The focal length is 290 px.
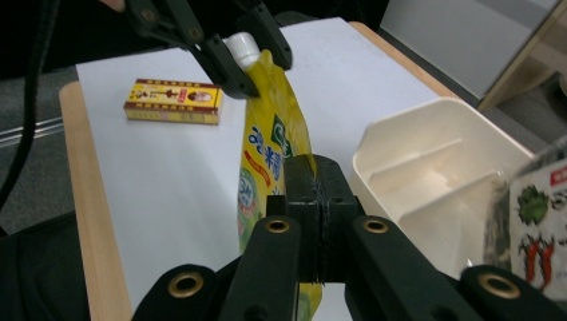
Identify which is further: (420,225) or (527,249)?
(420,225)

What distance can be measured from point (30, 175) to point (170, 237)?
43.63 inches

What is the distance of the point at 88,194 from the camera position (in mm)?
322

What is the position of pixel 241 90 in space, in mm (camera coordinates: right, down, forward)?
(-24, -41, 168)

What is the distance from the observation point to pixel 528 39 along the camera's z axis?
1.13 meters

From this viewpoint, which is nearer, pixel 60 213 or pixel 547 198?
pixel 547 198

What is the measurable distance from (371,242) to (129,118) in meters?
0.40

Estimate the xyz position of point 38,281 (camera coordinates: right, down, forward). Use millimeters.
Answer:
(-295, 145, 348)

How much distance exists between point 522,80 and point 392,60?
129.1 cm

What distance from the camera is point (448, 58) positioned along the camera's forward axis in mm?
1424

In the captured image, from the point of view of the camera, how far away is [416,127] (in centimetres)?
33.4

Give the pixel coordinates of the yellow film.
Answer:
(274, 161)

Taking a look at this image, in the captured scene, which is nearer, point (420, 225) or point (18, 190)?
point (420, 225)

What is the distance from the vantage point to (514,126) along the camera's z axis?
136.7 centimetres

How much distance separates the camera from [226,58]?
161 millimetres

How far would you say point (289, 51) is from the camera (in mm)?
181

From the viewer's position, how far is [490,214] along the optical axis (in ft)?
0.89

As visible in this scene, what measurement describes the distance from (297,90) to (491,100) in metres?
1.35
